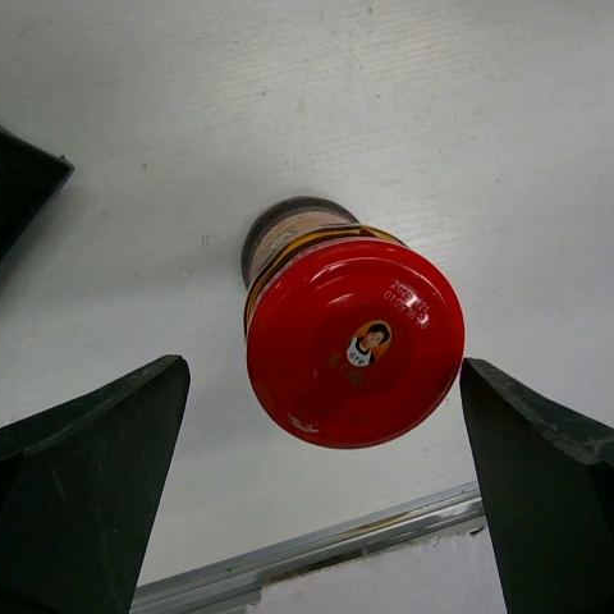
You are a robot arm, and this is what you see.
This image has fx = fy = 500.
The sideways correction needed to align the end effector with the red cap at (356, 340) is 10 mm right.
